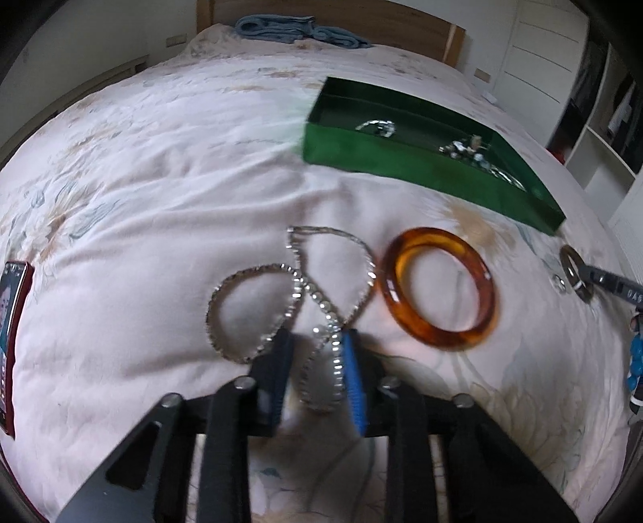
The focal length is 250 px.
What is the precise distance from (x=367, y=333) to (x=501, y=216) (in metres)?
0.18

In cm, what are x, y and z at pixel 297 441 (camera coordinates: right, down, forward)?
(-0.8, 6.9, 8.3)

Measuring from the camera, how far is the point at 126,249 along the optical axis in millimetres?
118

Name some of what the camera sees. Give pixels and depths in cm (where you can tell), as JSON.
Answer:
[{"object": "amber bangle", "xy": [440, 288]}, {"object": "bedspread", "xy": [161, 181], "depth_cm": 15.6}, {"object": "rhinestone chain", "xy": [297, 298]}, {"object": "green tray", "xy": [402, 161], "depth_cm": 17.1}]

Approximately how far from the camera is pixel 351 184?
6.71 inches

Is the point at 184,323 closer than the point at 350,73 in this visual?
Yes

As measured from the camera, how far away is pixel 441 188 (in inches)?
7.20

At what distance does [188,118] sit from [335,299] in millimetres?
282

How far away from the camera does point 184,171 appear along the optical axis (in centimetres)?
16.4

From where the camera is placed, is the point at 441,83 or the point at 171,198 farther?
the point at 441,83

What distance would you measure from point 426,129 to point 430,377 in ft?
1.04

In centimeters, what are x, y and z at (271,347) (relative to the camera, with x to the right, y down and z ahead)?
(-1.9, 3.1, 9.6)

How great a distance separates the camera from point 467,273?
0.451 feet

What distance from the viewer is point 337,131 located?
0.16m

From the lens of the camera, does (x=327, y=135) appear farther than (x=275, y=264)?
Yes

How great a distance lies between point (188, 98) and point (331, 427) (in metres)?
0.44

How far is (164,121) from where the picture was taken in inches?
8.89

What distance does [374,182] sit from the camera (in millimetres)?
175
